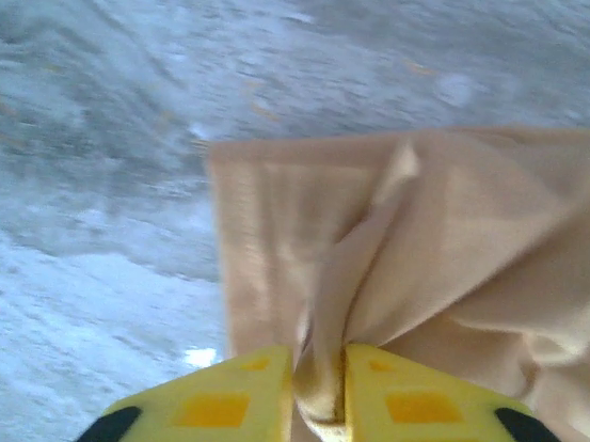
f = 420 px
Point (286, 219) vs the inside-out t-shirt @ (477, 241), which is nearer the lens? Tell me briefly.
Looks like the inside-out t-shirt @ (477, 241).
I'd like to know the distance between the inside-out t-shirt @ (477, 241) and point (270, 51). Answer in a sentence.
The distance is about 8.4 centimetres.
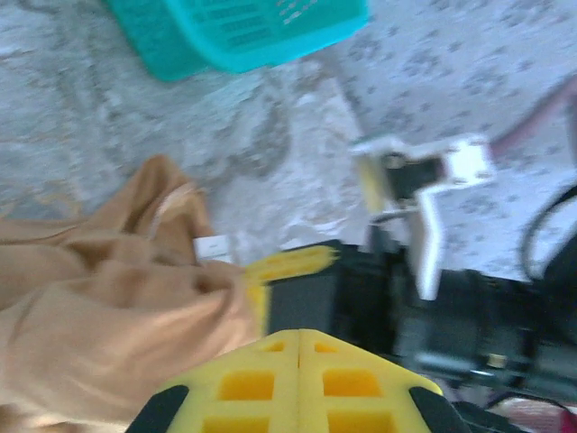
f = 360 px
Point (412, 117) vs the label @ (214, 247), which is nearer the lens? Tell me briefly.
Looks like the label @ (214, 247).
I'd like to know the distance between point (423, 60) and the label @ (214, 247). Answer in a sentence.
The distance is about 39.3 centimetres.
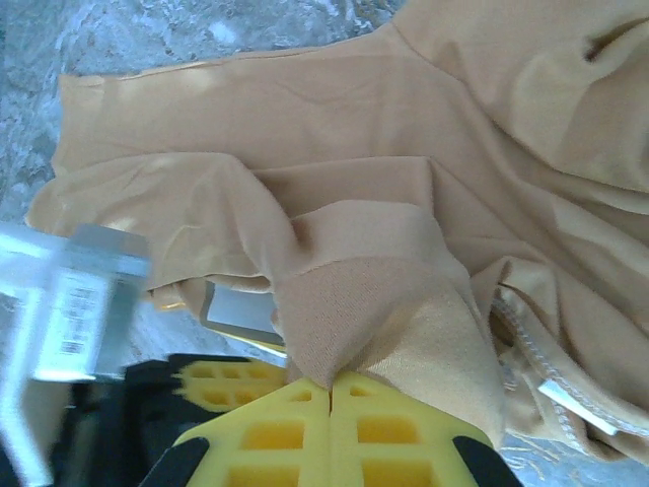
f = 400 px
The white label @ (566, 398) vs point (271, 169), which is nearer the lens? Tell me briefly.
Looks like the white label @ (566, 398).
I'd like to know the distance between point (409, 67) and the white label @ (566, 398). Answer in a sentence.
The distance is about 16.9 centimetres.
